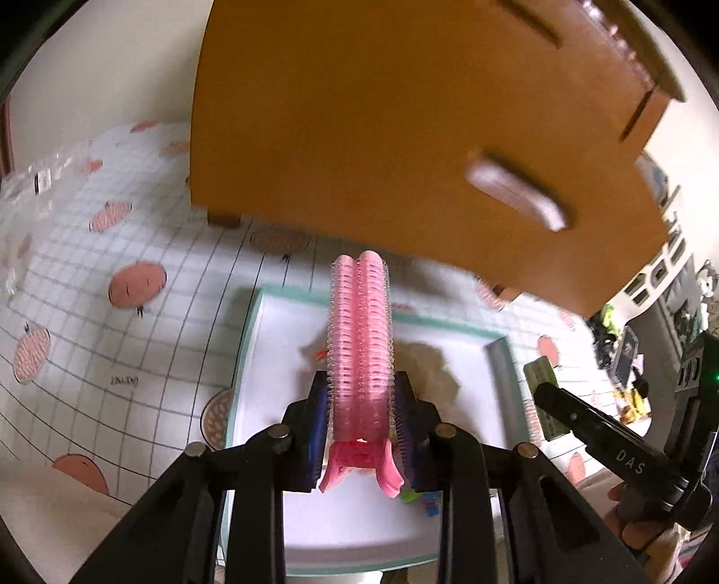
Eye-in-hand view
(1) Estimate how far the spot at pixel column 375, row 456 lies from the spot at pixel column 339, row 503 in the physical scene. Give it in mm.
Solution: ~120 millimetres
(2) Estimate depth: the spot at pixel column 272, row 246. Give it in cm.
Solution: ~30.4 centimetres
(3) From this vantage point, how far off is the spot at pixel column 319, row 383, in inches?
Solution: ~4.3 inches
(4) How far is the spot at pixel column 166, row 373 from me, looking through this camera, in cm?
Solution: ~18.4 centimetres
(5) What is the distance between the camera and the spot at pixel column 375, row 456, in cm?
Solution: ~9.7 centimetres
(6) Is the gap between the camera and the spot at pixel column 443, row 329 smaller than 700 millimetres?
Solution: yes
